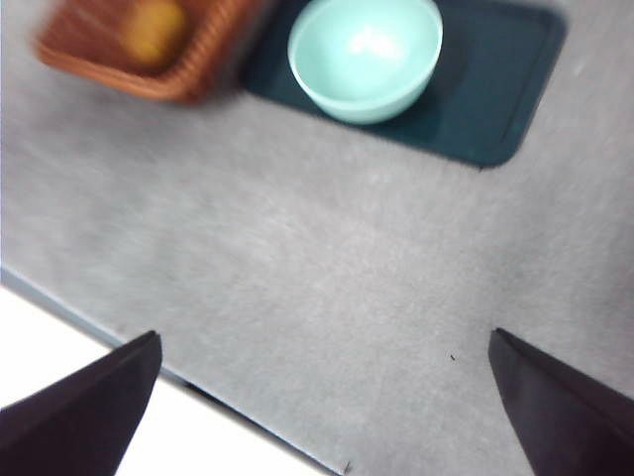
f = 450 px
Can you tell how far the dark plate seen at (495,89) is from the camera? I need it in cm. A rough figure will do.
Approx. 37 centimeters.

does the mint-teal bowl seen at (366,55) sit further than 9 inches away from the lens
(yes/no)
Yes.

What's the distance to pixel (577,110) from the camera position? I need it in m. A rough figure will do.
Approx. 0.36 meters.

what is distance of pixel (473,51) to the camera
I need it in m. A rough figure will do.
Approx. 0.39 meters.

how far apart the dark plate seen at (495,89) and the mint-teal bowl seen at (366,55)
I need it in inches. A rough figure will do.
Approx. 5 inches.

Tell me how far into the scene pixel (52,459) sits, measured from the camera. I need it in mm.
Approx. 81 millimeters.

